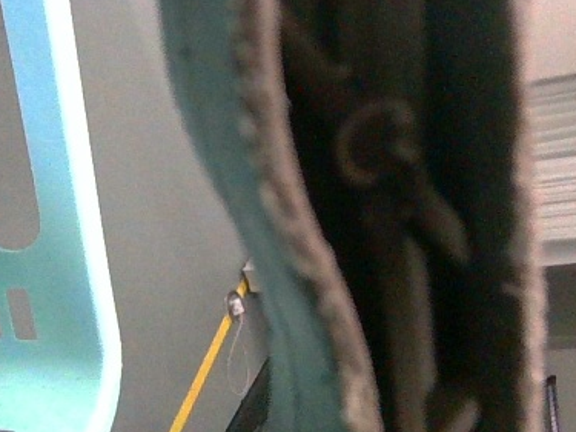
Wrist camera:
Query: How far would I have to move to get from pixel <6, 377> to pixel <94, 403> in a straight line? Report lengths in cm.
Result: 4.2 cm
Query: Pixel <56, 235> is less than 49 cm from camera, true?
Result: yes
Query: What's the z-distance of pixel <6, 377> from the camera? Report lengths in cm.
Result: 24.7 cm
